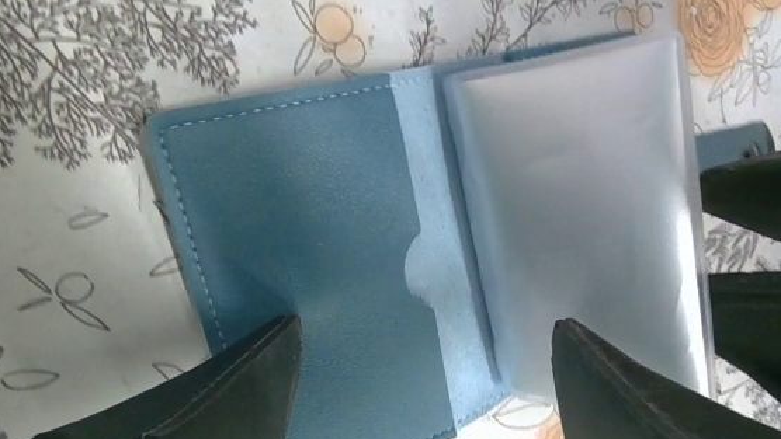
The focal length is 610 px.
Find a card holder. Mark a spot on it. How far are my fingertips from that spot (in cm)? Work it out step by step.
Where the fingertips would meet: pixel (426, 328), depth ≈ 14.9 cm
Card holder: pixel (319, 209), depth ≈ 15.1 cm
Ahead = object depth − fingertip depth = 15.1 − 14.9 = 0.2 cm
Right of the fingertips ≈ -2.7 cm
Down from the fingertips ≈ -2.9 cm
Straight-line distance = √(ahead² + right² + down²) = √(0.2² + (-2.7)² + (-2.9)²) = 4.0 cm
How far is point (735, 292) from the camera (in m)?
0.143
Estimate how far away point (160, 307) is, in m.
0.137
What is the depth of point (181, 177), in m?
0.135
